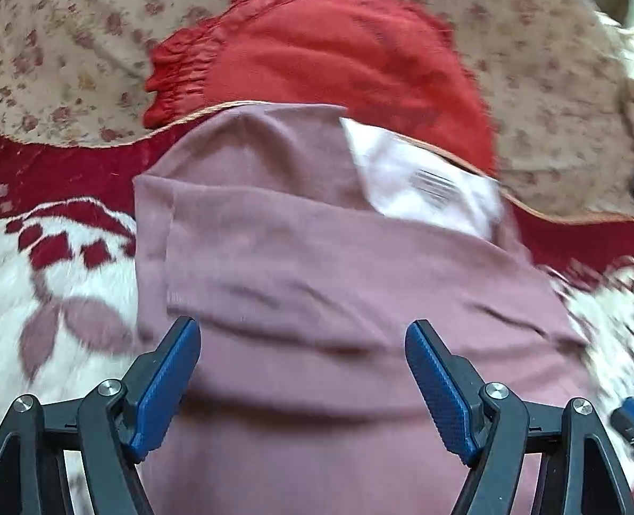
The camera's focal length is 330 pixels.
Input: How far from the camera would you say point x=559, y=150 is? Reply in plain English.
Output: It's roughly 47.4 centimetres from the lens.
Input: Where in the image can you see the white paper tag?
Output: x=427, y=184
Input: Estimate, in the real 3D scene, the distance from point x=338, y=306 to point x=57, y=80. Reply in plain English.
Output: They're about 42.2 centimetres apart.
